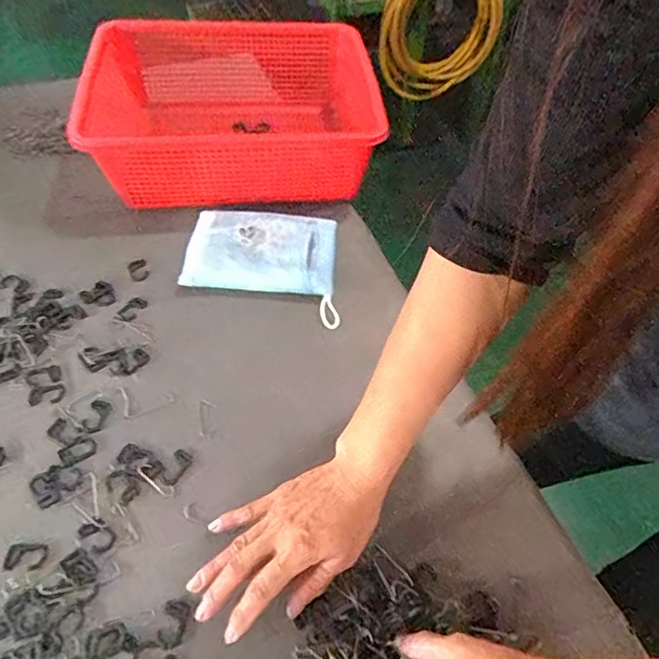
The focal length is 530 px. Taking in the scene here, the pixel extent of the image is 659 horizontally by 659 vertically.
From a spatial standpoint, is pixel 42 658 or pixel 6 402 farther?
pixel 6 402

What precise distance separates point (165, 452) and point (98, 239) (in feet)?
0.96

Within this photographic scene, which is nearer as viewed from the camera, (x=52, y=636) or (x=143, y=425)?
(x=52, y=636)

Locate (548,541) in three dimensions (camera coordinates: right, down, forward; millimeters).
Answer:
(186, 179, 437)

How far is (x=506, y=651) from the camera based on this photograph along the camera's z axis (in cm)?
32.1

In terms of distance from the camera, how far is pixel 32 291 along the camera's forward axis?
581mm

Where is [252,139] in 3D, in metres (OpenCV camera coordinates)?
(-0.084, -0.211, 0.586)

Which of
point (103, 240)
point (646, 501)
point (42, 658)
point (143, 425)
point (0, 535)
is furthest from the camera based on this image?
point (103, 240)

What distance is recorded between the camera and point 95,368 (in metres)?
0.53

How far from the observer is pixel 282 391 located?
0.53 meters

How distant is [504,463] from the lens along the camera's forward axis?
0.47 m

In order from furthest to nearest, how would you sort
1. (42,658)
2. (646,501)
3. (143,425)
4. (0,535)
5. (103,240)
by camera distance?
(103,240) → (646,501) → (143,425) → (0,535) → (42,658)

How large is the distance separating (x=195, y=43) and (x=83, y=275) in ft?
1.22

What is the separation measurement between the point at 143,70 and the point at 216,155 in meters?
0.24

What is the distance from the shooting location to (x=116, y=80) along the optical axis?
728 mm

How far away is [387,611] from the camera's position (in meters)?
0.41

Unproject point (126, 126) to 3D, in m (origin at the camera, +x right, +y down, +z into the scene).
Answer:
(-0.284, -0.287, 0.759)

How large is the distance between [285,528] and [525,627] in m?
0.20

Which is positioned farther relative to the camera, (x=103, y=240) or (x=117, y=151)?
(x=103, y=240)

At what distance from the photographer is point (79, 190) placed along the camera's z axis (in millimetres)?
696

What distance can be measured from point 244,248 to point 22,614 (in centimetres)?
37.9

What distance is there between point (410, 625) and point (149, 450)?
0.866ft

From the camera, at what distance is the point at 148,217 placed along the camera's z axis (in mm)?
675
